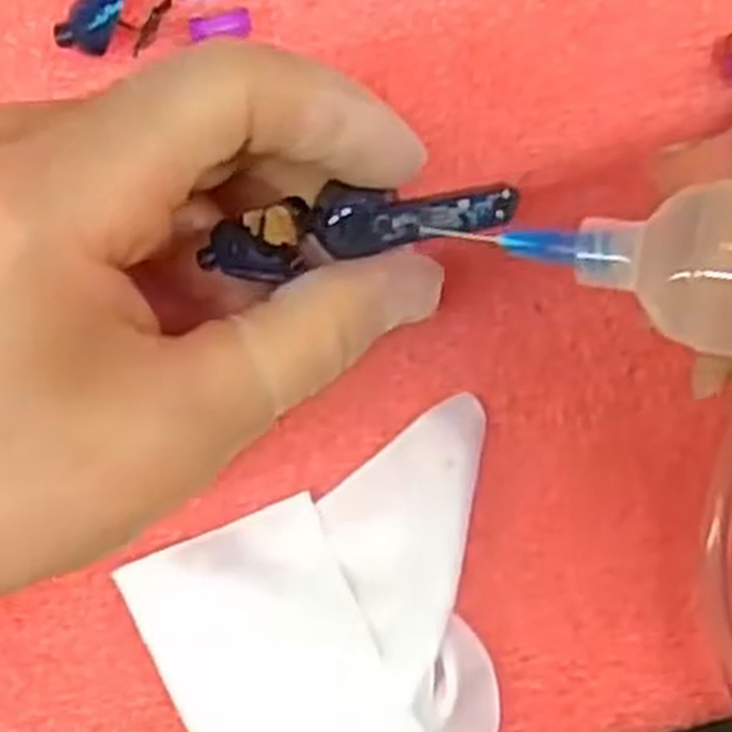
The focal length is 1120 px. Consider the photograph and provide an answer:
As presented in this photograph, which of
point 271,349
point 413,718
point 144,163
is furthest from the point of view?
point 413,718

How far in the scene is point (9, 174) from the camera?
5.95 inches

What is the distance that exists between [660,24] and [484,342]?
2.90 inches

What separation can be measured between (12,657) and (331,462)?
0.077 m

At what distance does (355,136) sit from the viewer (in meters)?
0.179

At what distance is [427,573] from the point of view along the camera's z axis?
8.78 inches

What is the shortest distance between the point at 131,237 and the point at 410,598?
99 mm

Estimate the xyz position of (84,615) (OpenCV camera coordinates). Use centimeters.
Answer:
(-5.8, 5.1, 23.1)

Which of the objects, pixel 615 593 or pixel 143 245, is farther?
pixel 615 593

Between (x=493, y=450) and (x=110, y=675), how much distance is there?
9.2cm

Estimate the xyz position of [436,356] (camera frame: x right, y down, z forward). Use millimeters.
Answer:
(15, -2, 231)

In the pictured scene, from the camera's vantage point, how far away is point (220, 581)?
227mm

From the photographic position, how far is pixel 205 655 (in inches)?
8.86

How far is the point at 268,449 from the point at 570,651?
77 millimetres

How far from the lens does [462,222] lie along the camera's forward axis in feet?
0.636

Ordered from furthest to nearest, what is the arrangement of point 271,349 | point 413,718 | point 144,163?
1. point 413,718
2. point 271,349
3. point 144,163

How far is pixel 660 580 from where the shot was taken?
240 millimetres

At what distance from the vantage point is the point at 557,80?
226 millimetres

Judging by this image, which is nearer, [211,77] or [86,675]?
[211,77]

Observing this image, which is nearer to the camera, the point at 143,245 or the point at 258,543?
the point at 143,245

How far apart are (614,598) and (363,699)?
58 millimetres

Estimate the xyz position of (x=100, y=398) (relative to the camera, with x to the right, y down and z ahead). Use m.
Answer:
(-0.040, 0.005, 0.168)

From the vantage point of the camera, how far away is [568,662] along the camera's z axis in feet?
0.788
